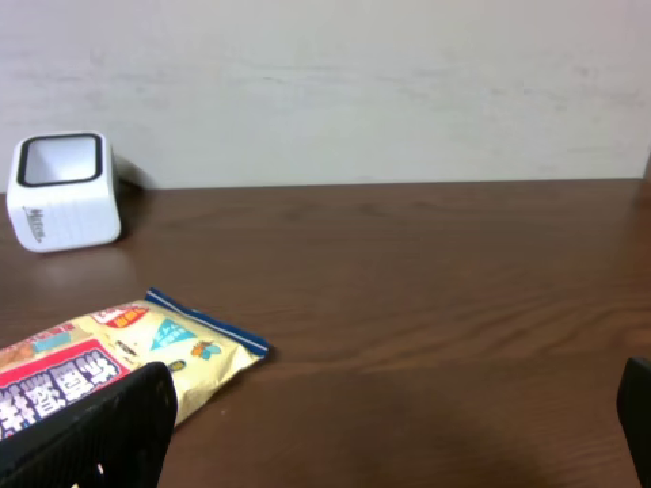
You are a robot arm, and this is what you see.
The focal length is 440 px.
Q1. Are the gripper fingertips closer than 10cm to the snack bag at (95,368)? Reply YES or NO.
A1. NO

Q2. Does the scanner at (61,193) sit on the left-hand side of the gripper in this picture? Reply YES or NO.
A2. YES

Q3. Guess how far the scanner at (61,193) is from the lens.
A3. ~40.6cm

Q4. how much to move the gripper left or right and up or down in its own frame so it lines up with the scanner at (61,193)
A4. 30.8cm left, 5.6cm down

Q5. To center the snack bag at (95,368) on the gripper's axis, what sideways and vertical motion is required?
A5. 17.6cm left, 10.5cm down

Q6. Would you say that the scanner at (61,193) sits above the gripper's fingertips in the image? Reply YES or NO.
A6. YES

